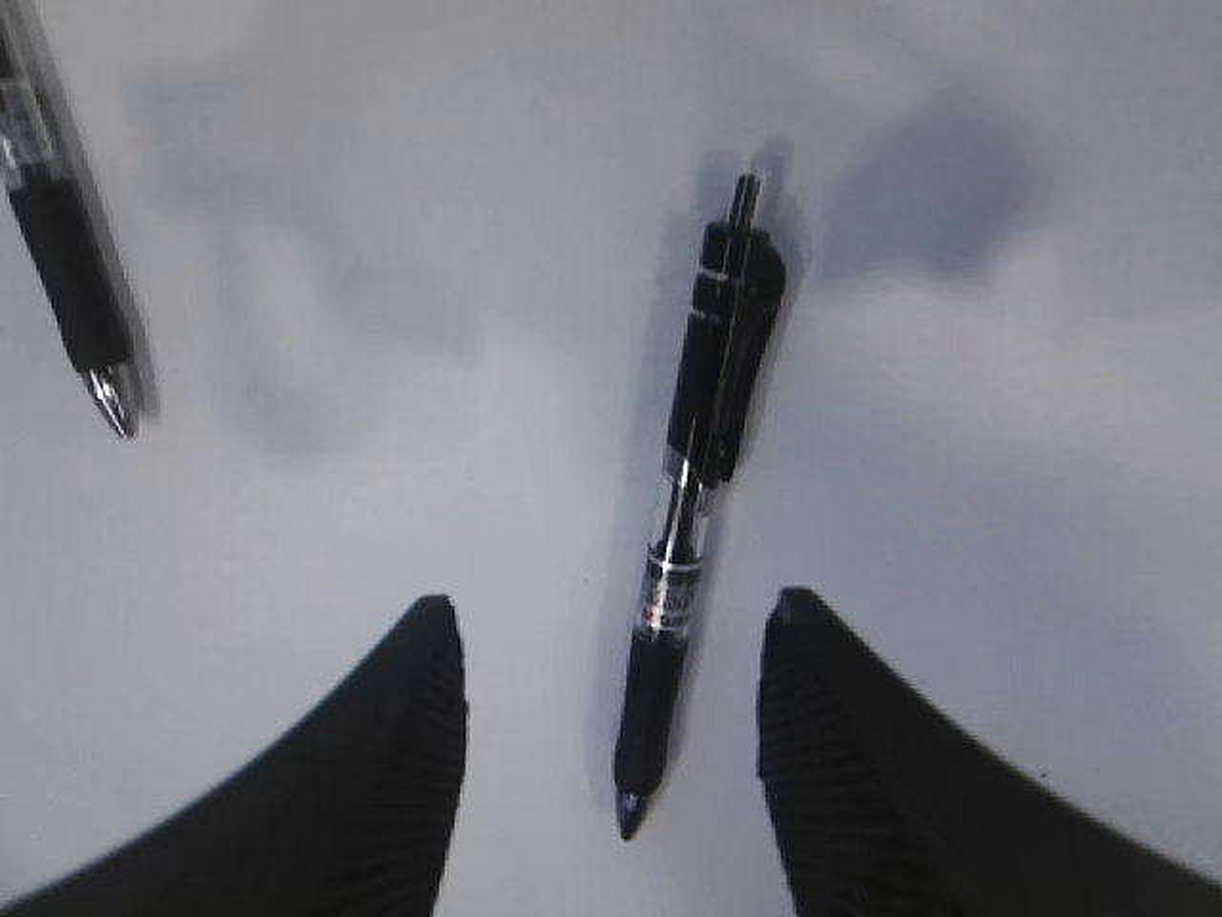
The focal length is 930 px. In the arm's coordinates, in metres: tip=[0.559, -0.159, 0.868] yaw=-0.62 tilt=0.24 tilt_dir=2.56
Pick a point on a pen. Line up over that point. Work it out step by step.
Pen: at (739, 281)
Spot straight below the gripper: (678, 420)
Gap right in the image ≈ 0.010 m
Gap up in the image ≈ 0.027 m
Image right, in the arm's axes = (cos(yaw), sin(yaw)) = (cos(-0.62), sin(-0.62)) = (0.814, -0.581)
Image up, in the arm's axes = (-sin(yaw), cos(yaw)) = (0.581, 0.814)
Move = gap right * image right + gap up * image up = 0.010 * (0.814, -0.581) + 0.027 * (0.581, 0.814) = (0.024, 0.016) m
New position = tip + move = (0.559, -0.159) + (0.024, 0.016) = (0.583, -0.143) m
Length of the move = sqrt(0.024^2 + 0.016^2) = 0.029 m
Lined up to begin with (within 0.02 m)? 0.029 >= 0.02, so no
